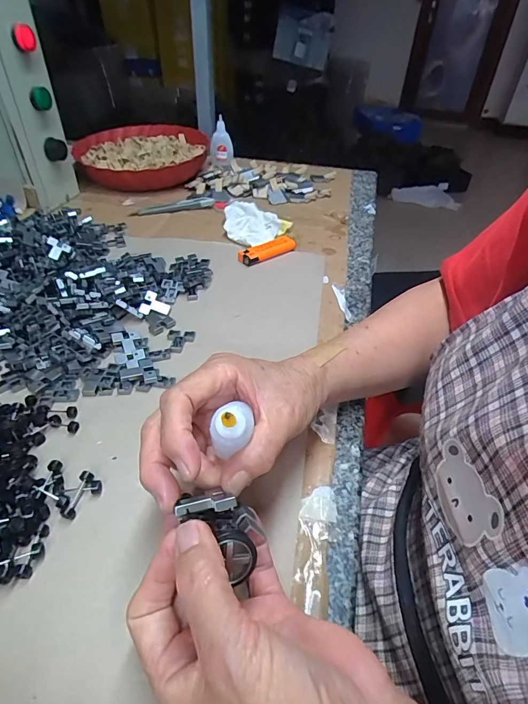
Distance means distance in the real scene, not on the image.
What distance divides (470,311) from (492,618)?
0.214 m

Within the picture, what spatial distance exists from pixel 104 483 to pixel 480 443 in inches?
9.34

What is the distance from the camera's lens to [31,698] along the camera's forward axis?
0.195 m

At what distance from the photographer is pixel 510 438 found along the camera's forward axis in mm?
177

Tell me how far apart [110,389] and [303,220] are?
0.404 meters

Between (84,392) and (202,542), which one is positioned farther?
(84,392)

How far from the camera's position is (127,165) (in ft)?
2.288

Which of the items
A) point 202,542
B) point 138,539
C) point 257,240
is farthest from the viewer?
point 257,240

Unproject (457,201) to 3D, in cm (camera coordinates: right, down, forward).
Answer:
(119.3, -92.6, 246.9)

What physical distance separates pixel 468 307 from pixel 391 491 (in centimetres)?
16.4

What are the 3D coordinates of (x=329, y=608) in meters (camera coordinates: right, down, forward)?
(0.039, 0.152, 0.237)

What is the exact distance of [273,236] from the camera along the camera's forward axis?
56.0cm

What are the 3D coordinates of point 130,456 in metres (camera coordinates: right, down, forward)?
(-0.099, 0.078, 0.298)

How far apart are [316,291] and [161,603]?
364 mm

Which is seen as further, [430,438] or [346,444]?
[346,444]

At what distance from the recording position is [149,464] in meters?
0.213

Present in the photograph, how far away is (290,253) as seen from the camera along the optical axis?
530mm

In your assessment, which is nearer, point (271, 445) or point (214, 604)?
point (214, 604)

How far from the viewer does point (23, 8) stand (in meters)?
0.586

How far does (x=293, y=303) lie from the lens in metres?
0.466

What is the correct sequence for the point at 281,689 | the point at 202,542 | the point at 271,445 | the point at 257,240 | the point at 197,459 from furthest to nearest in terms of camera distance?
the point at 257,240
the point at 271,445
the point at 197,459
the point at 202,542
the point at 281,689

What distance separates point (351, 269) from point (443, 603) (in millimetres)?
407

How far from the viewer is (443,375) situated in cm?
25.5
